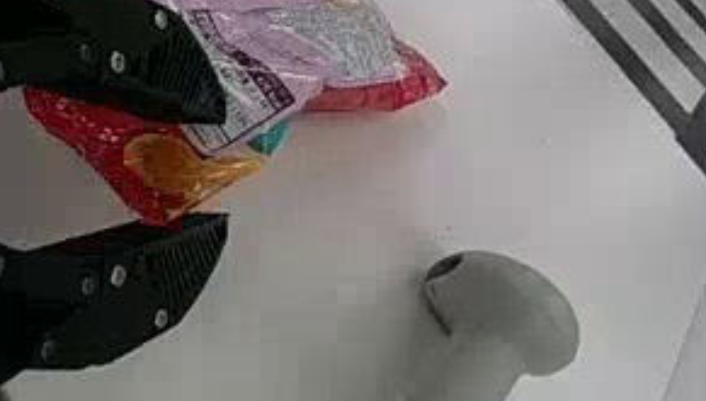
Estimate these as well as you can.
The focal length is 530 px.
is point (508, 185) further away than 0.7 metres from cam Nope.
Which is further into the scene, point (471, 219) or point (600, 234)? Point (600, 234) sits farther back.
closer one? point (386, 263) / point (544, 270) point (386, 263)
